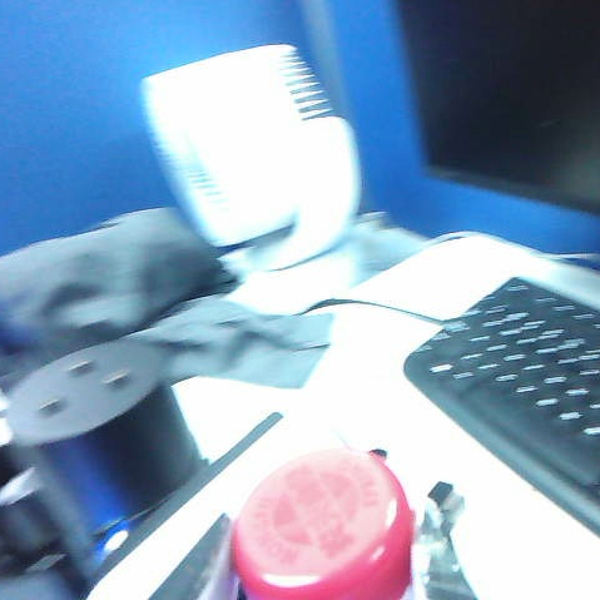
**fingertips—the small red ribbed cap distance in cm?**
0.4

